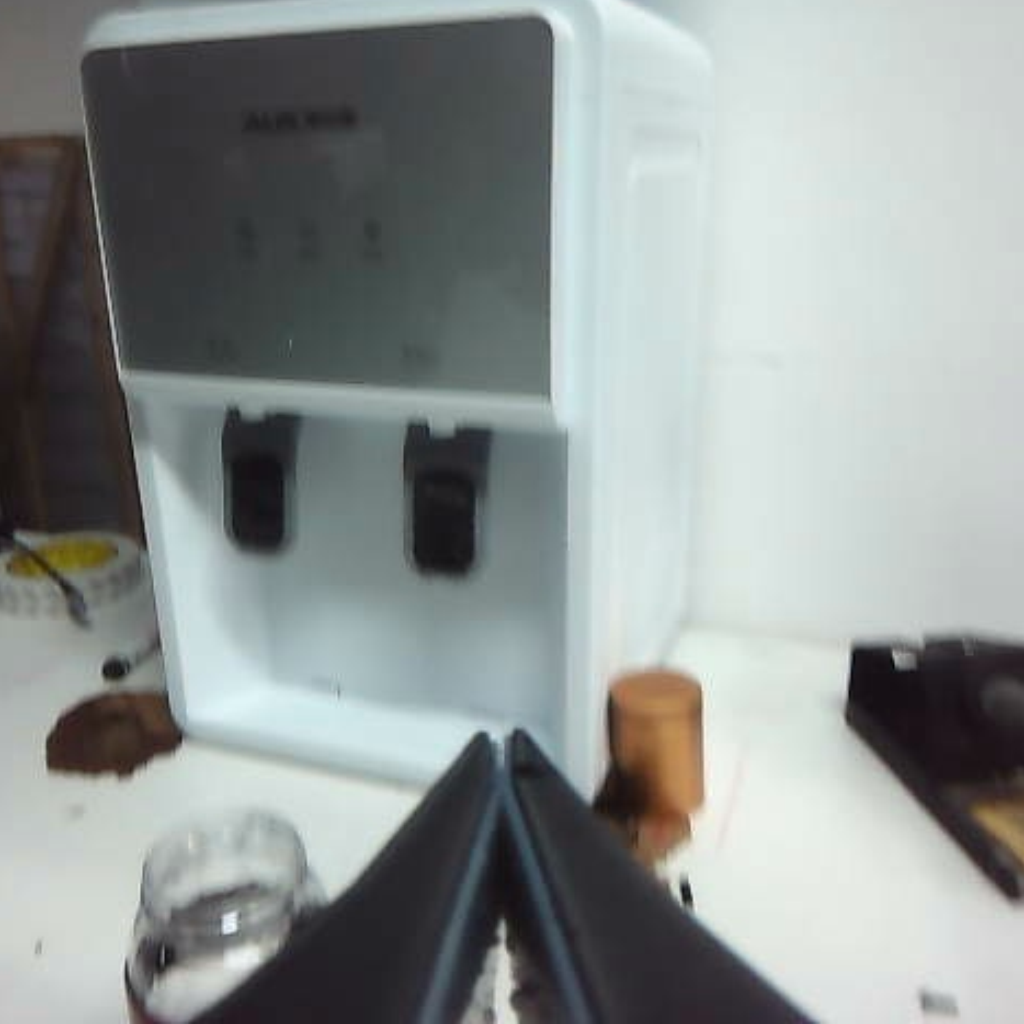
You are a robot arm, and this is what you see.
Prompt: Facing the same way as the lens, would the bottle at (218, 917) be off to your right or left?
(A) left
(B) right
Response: A

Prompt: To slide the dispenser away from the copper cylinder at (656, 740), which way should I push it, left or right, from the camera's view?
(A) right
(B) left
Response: B

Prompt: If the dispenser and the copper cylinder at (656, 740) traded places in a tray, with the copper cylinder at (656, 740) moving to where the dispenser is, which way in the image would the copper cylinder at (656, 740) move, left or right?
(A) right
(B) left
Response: B

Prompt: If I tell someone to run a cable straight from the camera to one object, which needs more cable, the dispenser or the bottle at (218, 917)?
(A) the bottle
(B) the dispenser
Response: B

